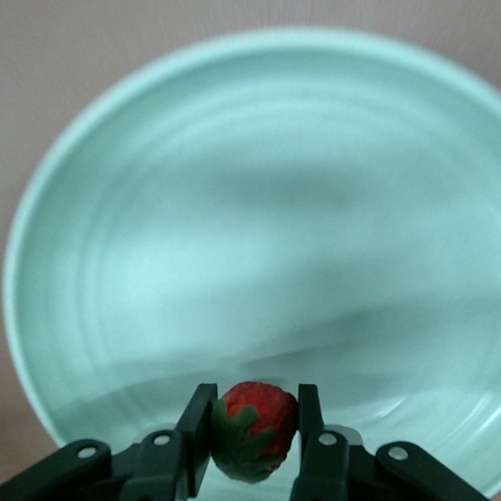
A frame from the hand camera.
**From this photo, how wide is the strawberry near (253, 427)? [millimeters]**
27 millimeters.

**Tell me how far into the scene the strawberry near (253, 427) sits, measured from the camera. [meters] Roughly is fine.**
0.13 meters.

